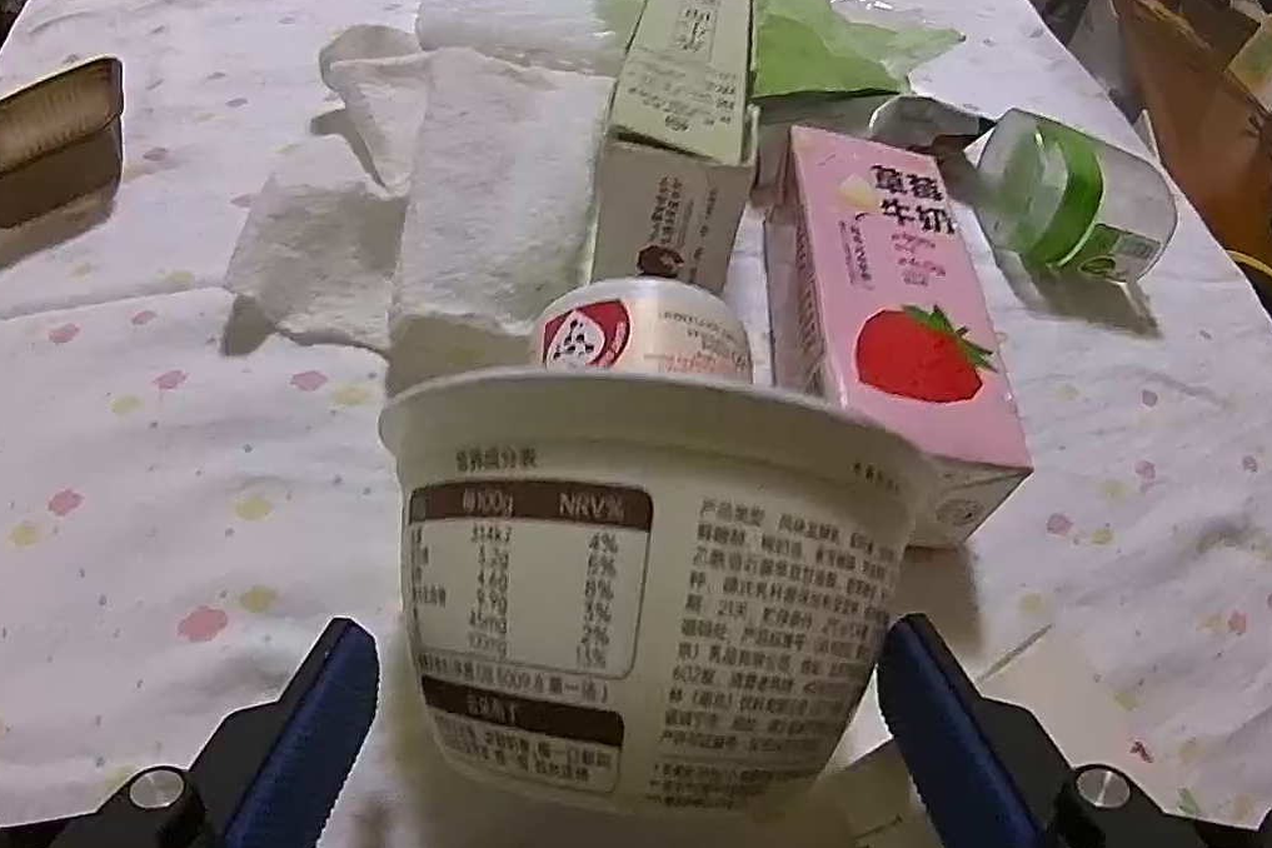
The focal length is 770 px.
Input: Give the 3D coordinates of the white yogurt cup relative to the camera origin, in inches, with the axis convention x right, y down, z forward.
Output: (0.2, 0.7, 3.4)
